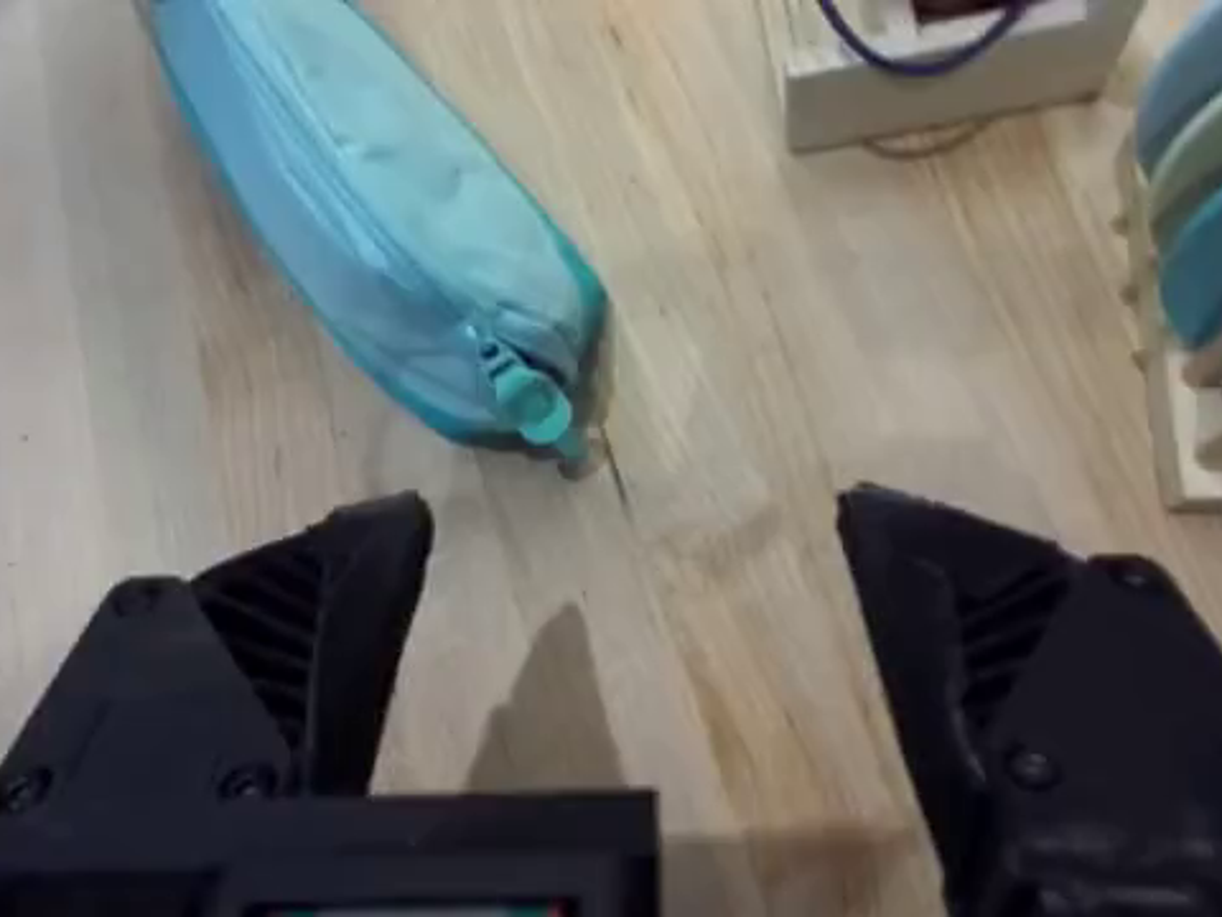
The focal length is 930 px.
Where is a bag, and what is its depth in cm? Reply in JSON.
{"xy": [355, 207], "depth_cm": 25.7}
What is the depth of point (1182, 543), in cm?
28.0
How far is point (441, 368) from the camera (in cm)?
27.6
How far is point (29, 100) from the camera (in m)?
0.404
